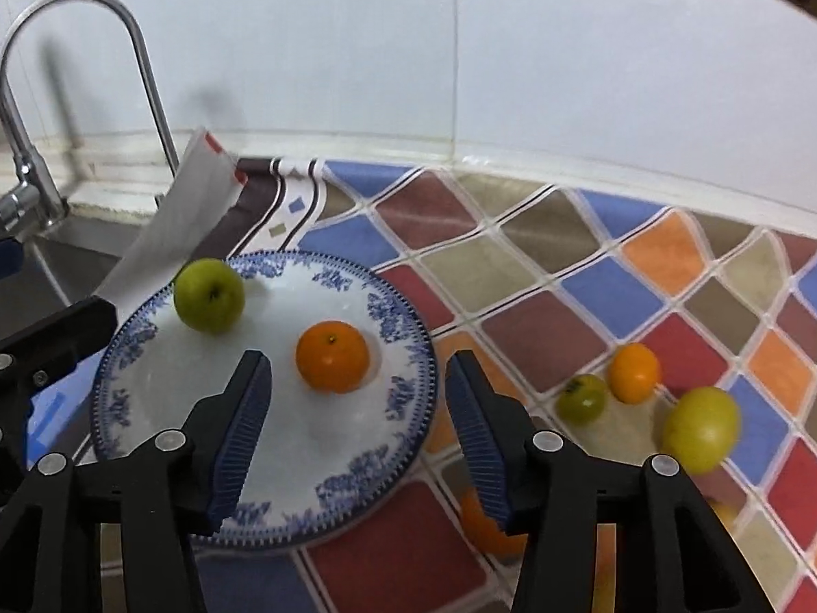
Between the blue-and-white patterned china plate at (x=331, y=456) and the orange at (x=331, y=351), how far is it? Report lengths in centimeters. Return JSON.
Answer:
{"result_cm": 5.7}
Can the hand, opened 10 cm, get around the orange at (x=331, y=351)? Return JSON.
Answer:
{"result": true}
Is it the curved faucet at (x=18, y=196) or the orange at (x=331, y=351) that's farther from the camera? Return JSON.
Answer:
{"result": "curved faucet"}
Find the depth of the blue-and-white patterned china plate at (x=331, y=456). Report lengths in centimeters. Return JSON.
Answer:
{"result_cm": 20.1}
